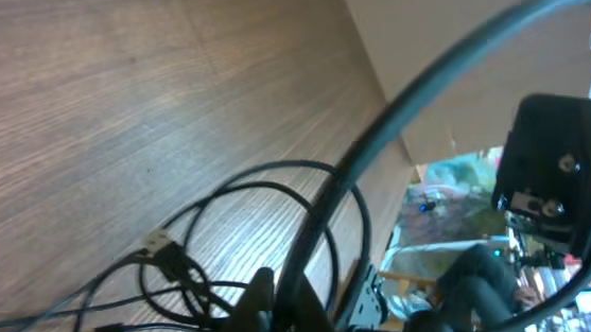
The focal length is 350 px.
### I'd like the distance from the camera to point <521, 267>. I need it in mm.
1841mm

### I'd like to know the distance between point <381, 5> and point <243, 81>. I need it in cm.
43.9cm

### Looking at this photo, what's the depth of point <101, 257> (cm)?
25.5cm

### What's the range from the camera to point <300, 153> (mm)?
492mm

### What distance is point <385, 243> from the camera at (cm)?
65.0cm

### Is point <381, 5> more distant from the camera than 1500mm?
No

